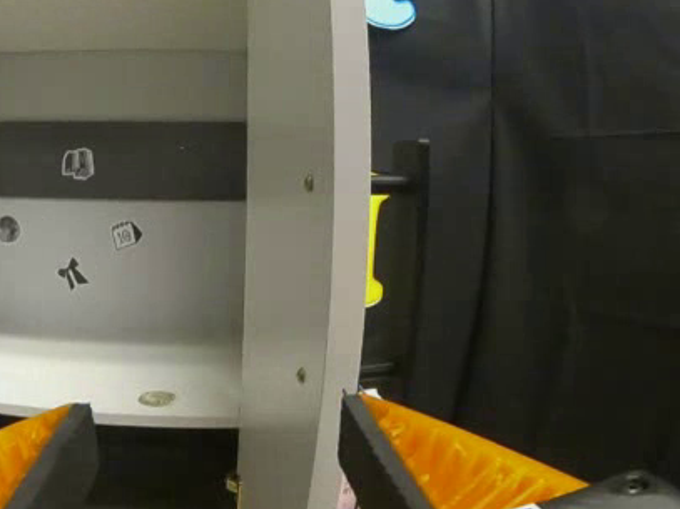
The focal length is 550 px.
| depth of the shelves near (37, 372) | 0.510 m |
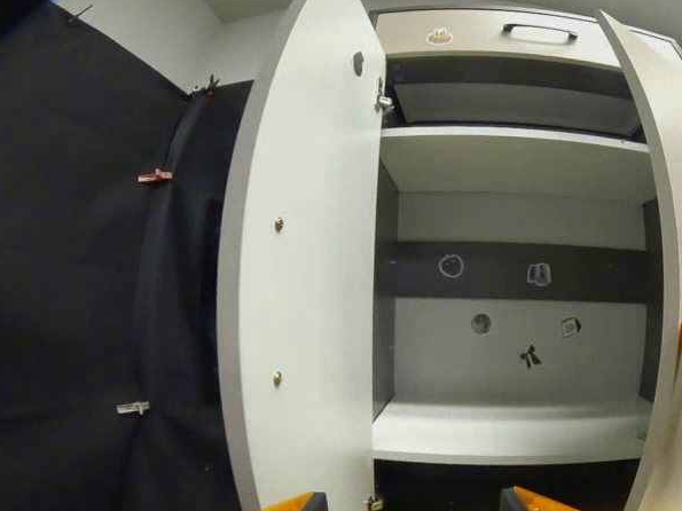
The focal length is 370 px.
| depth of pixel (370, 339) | 0.398 m |
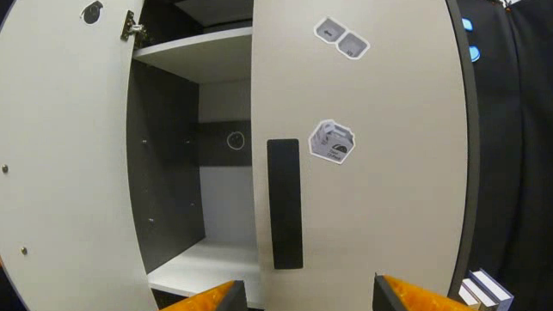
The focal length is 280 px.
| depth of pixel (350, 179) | 0.281 m |
